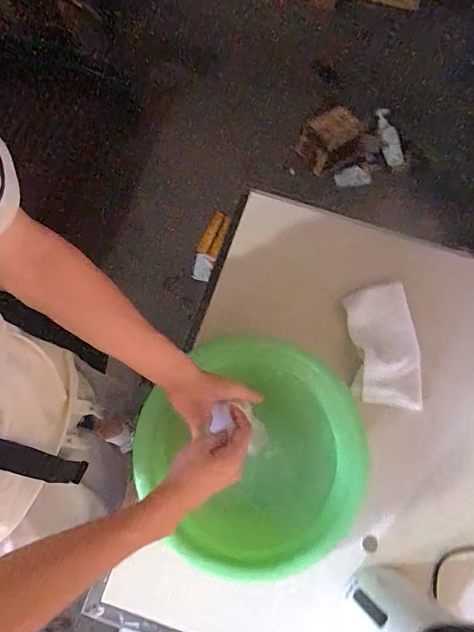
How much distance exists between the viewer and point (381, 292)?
0.723 meters

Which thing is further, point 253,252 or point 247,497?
point 253,252

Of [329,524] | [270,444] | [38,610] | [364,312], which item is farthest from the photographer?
[364,312]

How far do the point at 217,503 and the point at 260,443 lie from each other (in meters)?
0.107

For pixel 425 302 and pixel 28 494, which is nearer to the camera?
pixel 28 494

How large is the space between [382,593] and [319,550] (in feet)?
0.412

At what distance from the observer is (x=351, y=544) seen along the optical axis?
643mm

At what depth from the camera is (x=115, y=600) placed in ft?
1.975

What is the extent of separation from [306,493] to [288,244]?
1.375 feet

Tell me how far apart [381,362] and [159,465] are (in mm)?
396

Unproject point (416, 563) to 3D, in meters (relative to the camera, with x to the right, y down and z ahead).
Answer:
(0.271, 0.375, 0.626)

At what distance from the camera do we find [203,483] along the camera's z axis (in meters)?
0.445

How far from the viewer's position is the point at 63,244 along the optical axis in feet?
1.304

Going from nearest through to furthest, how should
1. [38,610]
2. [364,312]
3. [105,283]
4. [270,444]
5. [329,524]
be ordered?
[38,610]
[105,283]
[329,524]
[270,444]
[364,312]

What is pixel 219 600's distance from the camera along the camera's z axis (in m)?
0.625

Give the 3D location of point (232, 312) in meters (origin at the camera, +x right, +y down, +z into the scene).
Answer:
(-0.008, -0.006, 0.775)

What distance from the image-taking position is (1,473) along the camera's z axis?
1.420ft

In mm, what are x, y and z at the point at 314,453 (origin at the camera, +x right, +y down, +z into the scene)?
(118, 209, 631)

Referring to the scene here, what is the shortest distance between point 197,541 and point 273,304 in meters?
0.404

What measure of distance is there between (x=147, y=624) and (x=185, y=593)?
6.4 cm

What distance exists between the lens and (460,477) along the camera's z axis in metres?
0.671

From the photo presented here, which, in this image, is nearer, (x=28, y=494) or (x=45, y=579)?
(x=45, y=579)

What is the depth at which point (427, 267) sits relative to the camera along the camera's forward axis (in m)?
0.722
